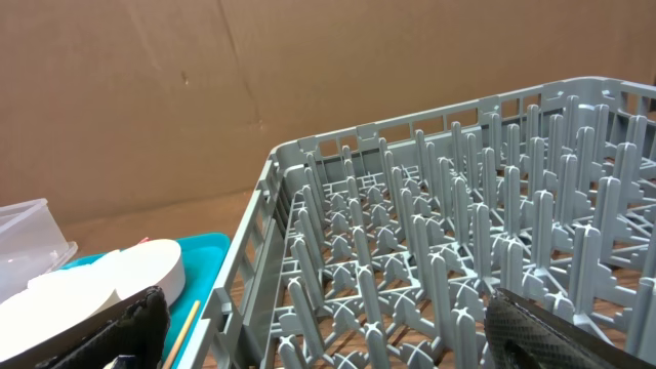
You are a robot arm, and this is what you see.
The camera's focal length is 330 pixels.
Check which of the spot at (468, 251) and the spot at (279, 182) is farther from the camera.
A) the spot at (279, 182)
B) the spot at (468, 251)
A) the spot at (279, 182)
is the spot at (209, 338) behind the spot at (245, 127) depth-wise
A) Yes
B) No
B) No
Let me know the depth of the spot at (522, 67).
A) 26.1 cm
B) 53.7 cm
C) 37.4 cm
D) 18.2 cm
B) 53.7 cm
